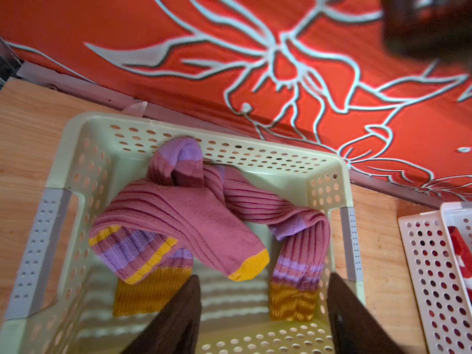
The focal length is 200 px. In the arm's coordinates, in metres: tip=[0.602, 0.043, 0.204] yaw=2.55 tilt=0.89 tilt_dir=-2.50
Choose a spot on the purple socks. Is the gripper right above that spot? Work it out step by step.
Purple socks: at (190, 214)
Going straight down, the gripper lands at: (215, 265)
Error right in the image ≈ -0.032 m
Error up in the image ≈ 0.046 m
Image right, in the arm's axes = (cos(yaw), sin(yaw)) = (cos(2.55), sin(2.55)) = (-0.830, 0.558)
Image up, in the arm's axes = (-sin(yaw), cos(yaw)) = (-0.558, -0.830)
Move = error right × image right + error up × image up = -0.032 × (-0.830, 0.558) + 0.046 × (-0.558, -0.830) = (0.001, -0.056) m
New position = tip + move = (0.602, 0.043) + (0.001, -0.056) = (0.603, -0.013) m
Length of the move = √(0.001² + (-0.056)²) = 0.056 m
Lined up (within 0.02 m)? 0.056 ≥ 0.02, so no
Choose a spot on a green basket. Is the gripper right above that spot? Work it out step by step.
Green basket: at (230, 147)
Going straight down, the gripper lands at: (215, 265)
Error right in the image ≈ 0.003 m
Error up in the image ≈ 0.118 m
Image right, in the arm's axes = (cos(yaw), sin(yaw)) = (cos(2.55), sin(2.55)) = (-0.830, 0.558)
Image up, in the arm's axes = (-sin(yaw), cos(yaw)) = (-0.558, -0.830)
Move = error right × image right + error up × image up = 0.003 × (-0.830, 0.558) + 0.118 × (-0.558, -0.830) = (-0.068, -0.096) m
New position = tip + move = (0.602, 0.043) + (-0.068, -0.096) = (0.534, -0.053) m
Length of the move = √((-0.068)² + (-0.096)²) = 0.118 m
Lined up (within 0.02 m)? 0.118 ≥ 0.02, so no
